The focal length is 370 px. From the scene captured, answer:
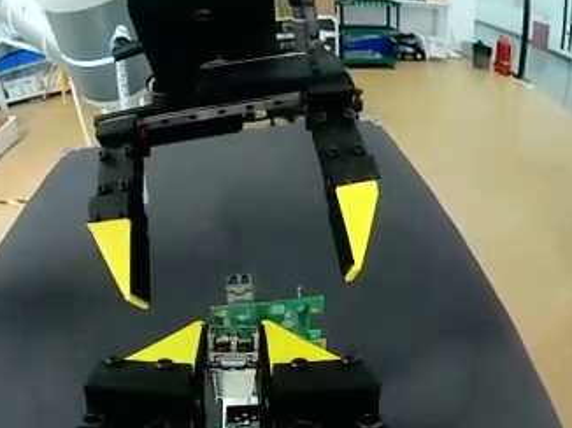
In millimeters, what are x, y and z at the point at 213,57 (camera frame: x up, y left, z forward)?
(78, 35, 169)

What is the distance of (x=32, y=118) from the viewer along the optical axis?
10.707ft

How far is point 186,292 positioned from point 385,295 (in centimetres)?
21.8

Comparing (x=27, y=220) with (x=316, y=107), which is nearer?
(x=316, y=107)

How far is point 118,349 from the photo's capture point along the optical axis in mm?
335

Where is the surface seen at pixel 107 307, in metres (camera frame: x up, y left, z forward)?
(-0.110, 0.200, 0.380)

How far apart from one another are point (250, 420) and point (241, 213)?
379 mm

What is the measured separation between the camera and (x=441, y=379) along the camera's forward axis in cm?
29.8

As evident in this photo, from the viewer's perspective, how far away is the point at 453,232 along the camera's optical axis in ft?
1.500

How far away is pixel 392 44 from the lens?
11.847 ft

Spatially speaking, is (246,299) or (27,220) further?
(27,220)

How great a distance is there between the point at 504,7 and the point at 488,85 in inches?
51.96

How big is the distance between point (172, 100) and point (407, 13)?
4612mm

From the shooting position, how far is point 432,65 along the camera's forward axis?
3699mm

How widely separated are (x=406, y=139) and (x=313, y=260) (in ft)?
6.789

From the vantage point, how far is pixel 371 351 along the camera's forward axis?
0.332 metres

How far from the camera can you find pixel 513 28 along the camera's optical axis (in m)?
3.390

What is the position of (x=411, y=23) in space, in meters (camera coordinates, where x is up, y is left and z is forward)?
(2.273, -1.583, 3.914)

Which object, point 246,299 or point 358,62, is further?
point 358,62

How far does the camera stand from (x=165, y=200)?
0.548 metres

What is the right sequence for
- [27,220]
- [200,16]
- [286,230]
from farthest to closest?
1. [27,220]
2. [286,230]
3. [200,16]

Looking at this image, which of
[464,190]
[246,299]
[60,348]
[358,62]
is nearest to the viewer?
[246,299]

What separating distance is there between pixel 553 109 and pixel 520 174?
156.9 cm
